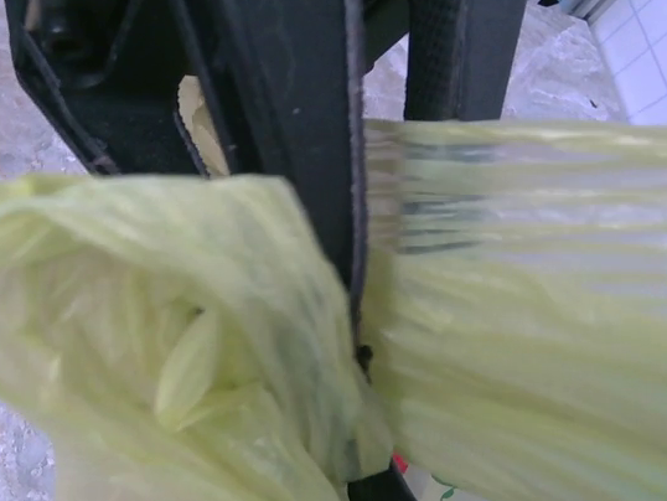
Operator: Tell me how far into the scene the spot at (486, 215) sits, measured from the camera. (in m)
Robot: About 0.065 meters
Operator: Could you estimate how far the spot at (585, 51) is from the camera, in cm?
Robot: About 61.9 centimeters
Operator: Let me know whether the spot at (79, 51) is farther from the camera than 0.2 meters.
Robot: No
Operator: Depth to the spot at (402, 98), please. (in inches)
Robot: About 18.3 inches
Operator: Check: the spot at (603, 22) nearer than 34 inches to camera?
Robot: Yes
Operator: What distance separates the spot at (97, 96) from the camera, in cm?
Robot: About 6.9 centimeters
